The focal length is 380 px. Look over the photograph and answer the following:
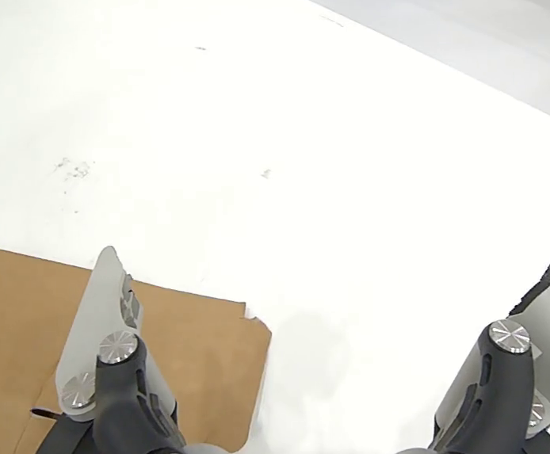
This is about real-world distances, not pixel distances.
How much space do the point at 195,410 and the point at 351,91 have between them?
287mm

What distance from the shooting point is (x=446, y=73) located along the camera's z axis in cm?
36.9

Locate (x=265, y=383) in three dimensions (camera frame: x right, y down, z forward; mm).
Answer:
(-7, 88, 219)

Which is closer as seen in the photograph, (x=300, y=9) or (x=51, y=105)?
(x=51, y=105)

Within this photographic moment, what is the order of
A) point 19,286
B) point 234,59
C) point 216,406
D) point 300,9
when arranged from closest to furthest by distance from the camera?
point 216,406 → point 19,286 → point 234,59 → point 300,9

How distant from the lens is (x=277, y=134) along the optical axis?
0.317 m

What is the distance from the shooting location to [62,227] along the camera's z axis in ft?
0.871

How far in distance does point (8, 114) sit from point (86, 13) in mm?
144

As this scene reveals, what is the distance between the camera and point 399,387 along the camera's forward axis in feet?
0.715

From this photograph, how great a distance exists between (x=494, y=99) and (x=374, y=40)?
0.142 metres

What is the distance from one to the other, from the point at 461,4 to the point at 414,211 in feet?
6.753

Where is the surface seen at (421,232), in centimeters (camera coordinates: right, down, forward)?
(10.6, 0.4, 27.3)

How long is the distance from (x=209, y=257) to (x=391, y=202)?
140 mm

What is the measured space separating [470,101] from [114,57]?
335 mm

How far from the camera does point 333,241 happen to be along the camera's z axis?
0.877 ft

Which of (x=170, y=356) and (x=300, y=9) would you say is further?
(x=300, y=9)

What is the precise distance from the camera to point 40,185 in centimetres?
28.2

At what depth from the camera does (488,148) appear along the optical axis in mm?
318

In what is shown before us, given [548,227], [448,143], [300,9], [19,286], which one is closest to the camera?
[19,286]

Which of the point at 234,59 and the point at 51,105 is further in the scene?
the point at 234,59

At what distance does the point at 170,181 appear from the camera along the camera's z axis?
288mm

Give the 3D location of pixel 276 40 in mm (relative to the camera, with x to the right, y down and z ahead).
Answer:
(-2, -189, 382)

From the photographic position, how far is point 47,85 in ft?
1.092
